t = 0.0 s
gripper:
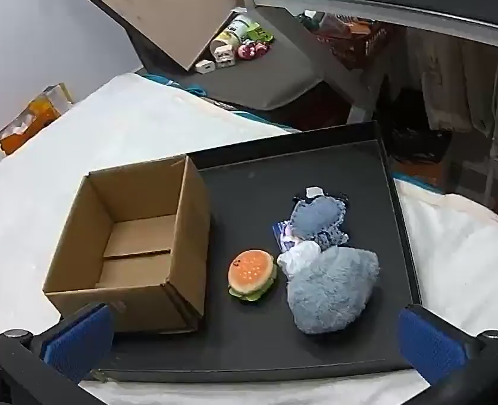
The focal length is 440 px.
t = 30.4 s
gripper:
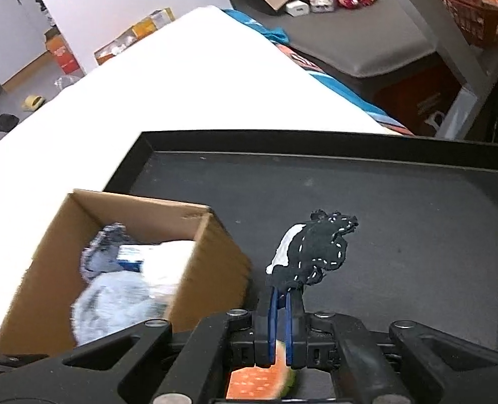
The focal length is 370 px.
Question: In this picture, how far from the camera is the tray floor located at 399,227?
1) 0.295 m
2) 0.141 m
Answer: 1)

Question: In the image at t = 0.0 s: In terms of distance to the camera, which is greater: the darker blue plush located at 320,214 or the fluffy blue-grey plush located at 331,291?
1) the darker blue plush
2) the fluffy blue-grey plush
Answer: 1)

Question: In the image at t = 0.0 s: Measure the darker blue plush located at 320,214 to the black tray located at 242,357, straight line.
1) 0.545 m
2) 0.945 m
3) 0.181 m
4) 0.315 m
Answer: 3)

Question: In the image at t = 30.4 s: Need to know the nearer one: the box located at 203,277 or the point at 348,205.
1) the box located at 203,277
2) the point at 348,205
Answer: 1)

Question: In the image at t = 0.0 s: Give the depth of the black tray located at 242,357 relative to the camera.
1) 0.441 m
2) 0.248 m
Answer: 1)

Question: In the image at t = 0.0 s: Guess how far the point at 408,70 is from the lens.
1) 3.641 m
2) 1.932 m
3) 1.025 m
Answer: 3)

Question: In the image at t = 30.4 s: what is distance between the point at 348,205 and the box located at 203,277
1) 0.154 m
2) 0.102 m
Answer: 1)

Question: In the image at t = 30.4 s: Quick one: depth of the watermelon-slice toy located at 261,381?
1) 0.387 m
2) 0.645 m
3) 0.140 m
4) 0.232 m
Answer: 4)

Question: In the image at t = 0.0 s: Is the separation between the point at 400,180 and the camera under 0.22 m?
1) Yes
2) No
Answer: 2)

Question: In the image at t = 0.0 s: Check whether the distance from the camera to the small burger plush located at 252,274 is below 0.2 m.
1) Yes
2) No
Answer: 2)

